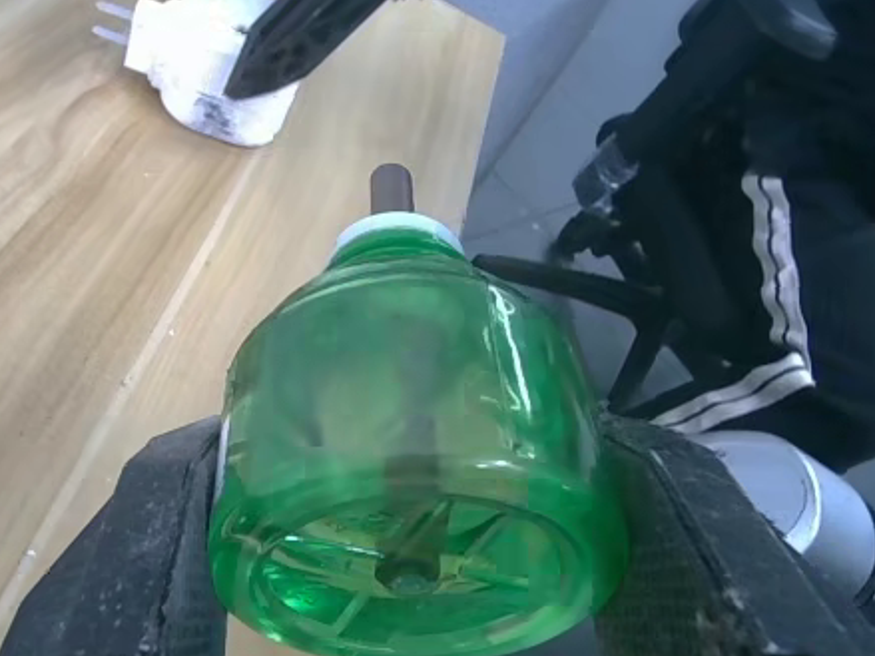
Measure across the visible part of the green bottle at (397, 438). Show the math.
True span ≈ 3.8 cm
Edges: (222, 438), (598, 438)
Span in pixels = 598 − 222 = 376 px
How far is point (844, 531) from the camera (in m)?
0.343
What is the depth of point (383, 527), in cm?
7.7
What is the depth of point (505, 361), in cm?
7.6
